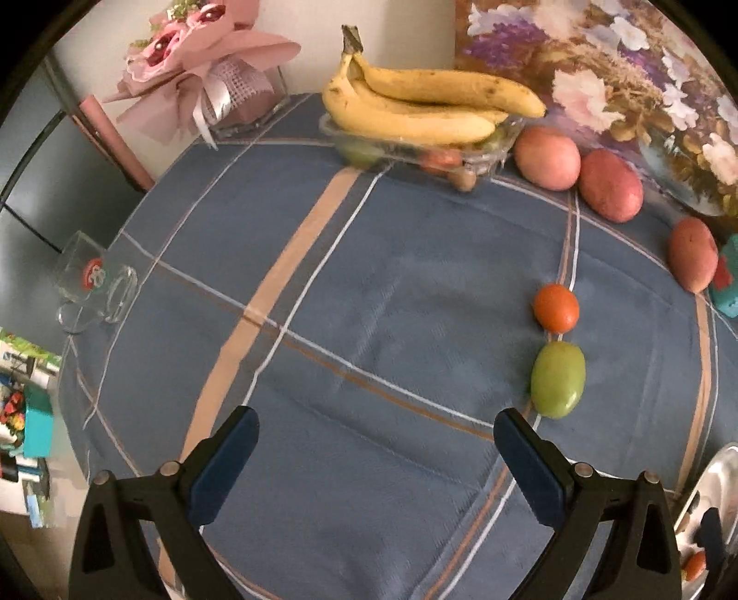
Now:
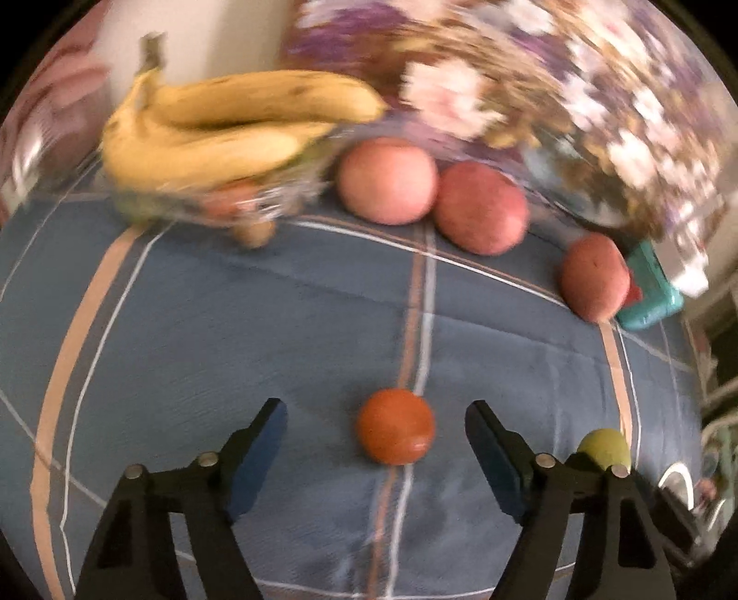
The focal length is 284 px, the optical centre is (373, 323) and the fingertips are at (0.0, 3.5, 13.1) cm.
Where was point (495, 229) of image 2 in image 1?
[619, 202]
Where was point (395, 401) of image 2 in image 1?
[559, 289]
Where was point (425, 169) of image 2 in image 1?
[574, 153]
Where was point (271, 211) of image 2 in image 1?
[479, 168]
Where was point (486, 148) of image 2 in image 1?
[612, 140]
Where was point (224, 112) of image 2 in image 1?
[434, 96]
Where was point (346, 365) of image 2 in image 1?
[525, 270]
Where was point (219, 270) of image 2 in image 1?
[438, 201]
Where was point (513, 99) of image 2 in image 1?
[629, 103]
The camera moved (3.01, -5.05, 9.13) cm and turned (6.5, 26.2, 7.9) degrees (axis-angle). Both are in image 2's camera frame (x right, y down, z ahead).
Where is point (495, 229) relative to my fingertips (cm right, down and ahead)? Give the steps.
Same point in image 1: (619, 202)
Lens distortion: too large to triangulate
Estimated depth: about 18.6 cm
Right of the camera: about 8.9 cm
Down from the camera: about -6.9 cm
From the fingertips = (right, down, depth) - fingertips = (8.9, -6.9, 18.6) - (0.0, 3.5, 13.1) = (8.9, -10.4, 5.5) cm
Would the fingertips close on that exact spot? no
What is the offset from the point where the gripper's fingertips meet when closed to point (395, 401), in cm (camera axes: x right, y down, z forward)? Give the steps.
Same point in image 1: (559, 289)
Lens distortion: too large to triangulate
Estimated depth: about 12.3 cm
Right of the camera = (x - centre x) * depth / focal length = (395 - 373) * 12.3 / 284 = 1.0 cm
Down from the camera = (y - centre y) * depth / focal length = (401 - 323) * 12.3 / 284 = 3.4 cm
From the fingertips = (right, down, depth) - fingertips = (1.0, 3.4, 12.3) - (0.0, 3.5, 13.1) = (1.0, -0.1, -0.8) cm
Would the fingertips close on that exact spot? yes
